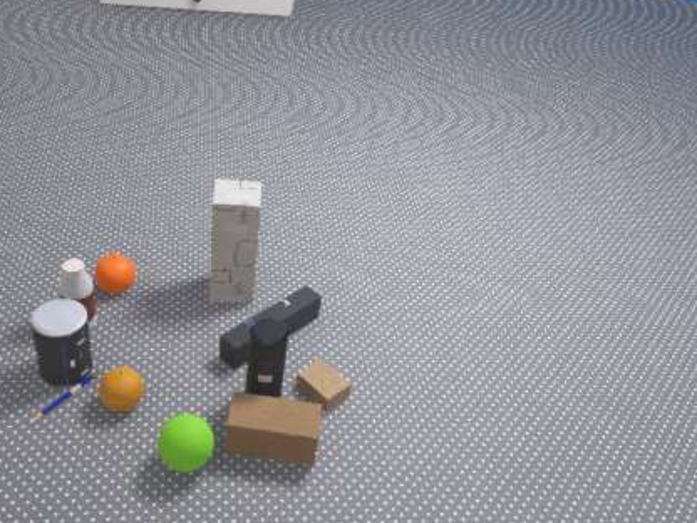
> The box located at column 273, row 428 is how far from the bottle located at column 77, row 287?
370 millimetres.
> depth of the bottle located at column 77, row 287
1087 millimetres.
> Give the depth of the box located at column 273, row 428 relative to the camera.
975 millimetres.
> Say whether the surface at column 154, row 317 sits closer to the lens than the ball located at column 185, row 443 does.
No.
